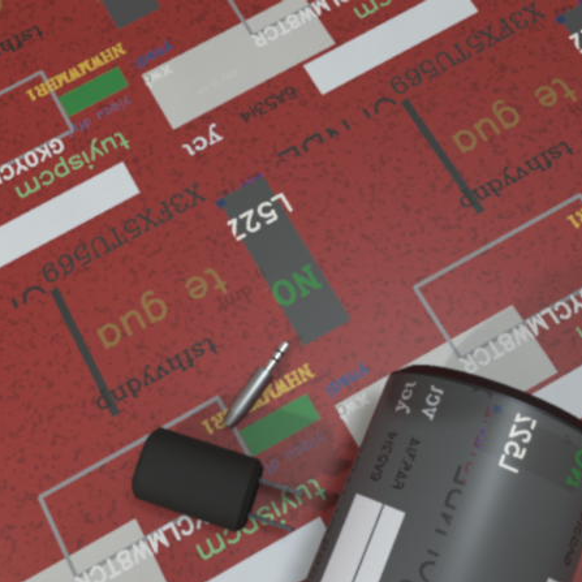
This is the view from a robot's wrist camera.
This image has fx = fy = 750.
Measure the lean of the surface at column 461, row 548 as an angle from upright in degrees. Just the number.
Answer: 84
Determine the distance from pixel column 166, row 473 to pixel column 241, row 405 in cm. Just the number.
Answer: 4.1
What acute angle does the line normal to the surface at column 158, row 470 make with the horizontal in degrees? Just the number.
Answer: 87
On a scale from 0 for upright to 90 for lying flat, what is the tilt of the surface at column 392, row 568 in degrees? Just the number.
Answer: 62
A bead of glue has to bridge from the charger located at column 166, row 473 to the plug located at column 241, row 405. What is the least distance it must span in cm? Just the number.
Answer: 0.9
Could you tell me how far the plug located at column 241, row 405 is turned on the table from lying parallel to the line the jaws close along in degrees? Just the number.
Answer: 55
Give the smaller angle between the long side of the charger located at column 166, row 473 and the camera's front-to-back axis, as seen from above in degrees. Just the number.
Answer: 68
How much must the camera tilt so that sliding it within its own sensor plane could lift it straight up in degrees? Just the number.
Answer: 74
